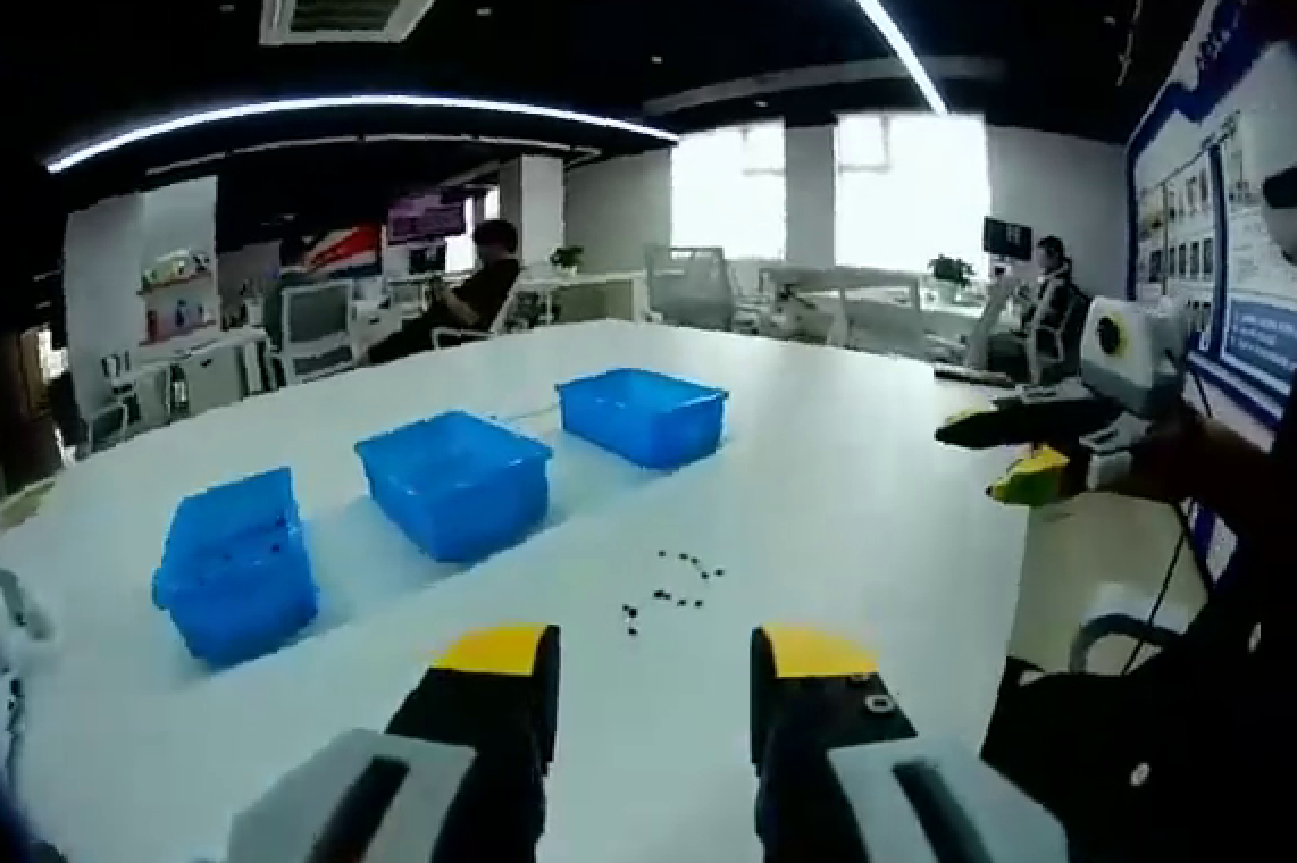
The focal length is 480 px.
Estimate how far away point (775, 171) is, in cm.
433.3
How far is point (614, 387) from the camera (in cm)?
58.1
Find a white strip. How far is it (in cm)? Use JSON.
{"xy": [548, 112], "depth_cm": 362.7}
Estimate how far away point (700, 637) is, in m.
0.24
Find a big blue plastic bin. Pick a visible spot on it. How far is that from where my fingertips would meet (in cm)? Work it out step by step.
Where the fingertips would meet: pixel (630, 595), depth ≈ 12.4 cm
Big blue plastic bin: pixel (659, 423), depth ≈ 43.8 cm
Ahead = object depth − fingertip depth = 43.8 − 12.4 = 31.4 cm
Right of the fingertips ≈ 2.1 cm
Down from the fingertips ≈ -3.9 cm
Straight-line distance = √(ahead² + right² + down²) = √(31.4² + 2.1² + (-3.9)²) = 31.7 cm
